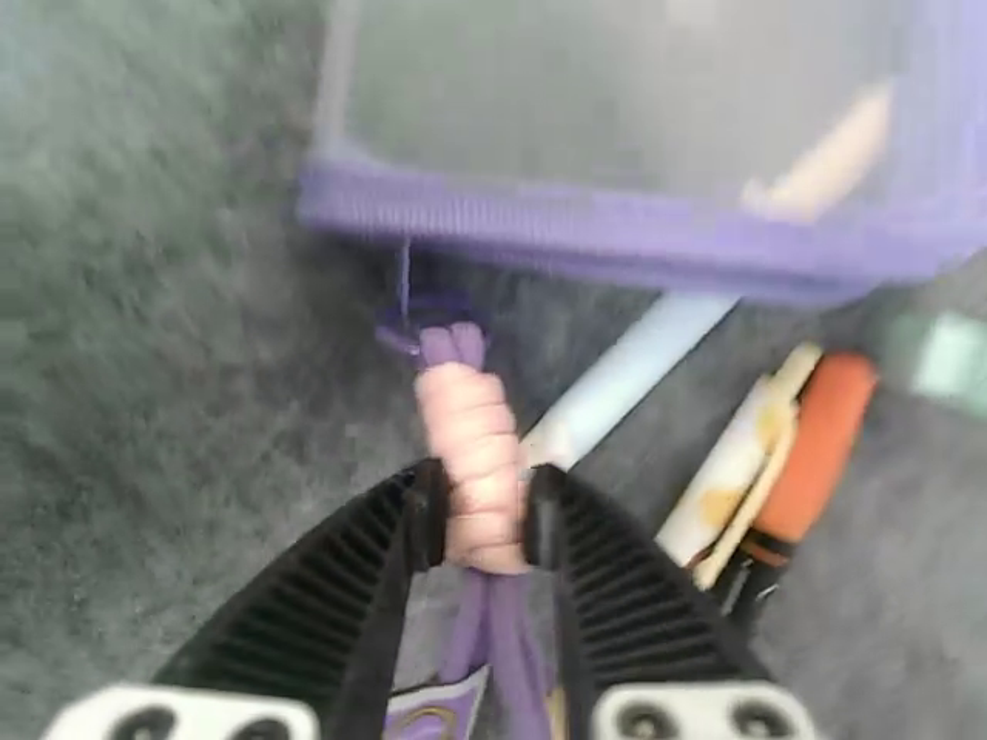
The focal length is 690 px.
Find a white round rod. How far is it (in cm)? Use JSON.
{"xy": [617, 387], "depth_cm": 14.2}
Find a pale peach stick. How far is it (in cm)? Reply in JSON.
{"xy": [818, 154], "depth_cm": 15.3}
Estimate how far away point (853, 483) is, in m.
0.158
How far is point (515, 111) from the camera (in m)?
0.146
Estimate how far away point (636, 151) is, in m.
0.149
